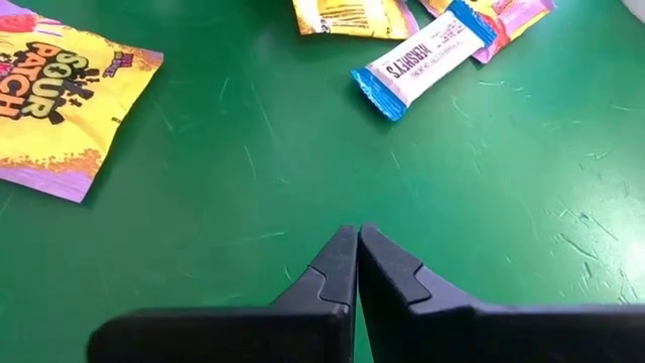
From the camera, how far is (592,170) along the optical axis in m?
0.172

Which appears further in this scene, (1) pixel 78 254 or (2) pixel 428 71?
(2) pixel 428 71

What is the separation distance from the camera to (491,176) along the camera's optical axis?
0.521 feet

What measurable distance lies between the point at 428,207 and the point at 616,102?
151mm

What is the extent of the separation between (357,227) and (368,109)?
6.0cm

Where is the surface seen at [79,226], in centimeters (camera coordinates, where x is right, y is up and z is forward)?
(-9.0, -1.6, 11.7)

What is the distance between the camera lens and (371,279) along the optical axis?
0.264ft

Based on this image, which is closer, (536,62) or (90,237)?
(90,237)

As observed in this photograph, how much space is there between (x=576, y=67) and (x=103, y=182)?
26.4cm

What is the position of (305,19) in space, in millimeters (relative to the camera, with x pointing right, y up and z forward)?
(-11, 81, 162)

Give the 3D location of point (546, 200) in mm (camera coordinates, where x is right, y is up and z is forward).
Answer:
(109, -9, 160)

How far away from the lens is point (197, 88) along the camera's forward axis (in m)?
0.147

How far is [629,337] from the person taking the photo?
1.33 inches

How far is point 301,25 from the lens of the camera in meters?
0.161

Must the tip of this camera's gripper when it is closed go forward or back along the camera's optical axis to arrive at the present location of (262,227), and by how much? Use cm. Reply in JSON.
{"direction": "forward", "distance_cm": 2.0}

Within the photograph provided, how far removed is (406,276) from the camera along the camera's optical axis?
68mm

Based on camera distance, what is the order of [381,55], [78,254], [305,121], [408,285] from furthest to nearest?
[381,55] → [305,121] → [78,254] → [408,285]

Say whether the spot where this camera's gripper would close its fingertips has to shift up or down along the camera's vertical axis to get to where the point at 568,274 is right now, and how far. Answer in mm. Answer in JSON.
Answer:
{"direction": "down", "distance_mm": 24}

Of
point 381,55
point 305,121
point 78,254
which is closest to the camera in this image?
point 78,254

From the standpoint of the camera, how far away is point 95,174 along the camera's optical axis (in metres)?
0.121

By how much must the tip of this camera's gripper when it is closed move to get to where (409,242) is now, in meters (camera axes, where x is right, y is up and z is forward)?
(0.024, -0.008, 0.029)

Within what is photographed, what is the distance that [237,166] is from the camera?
0.137 meters

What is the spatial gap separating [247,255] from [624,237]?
0.182 m

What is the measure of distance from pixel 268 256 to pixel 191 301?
1.22 inches

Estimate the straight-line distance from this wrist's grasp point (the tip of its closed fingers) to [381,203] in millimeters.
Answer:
37

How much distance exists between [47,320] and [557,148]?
23.5cm

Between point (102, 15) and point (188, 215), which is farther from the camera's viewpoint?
point (102, 15)
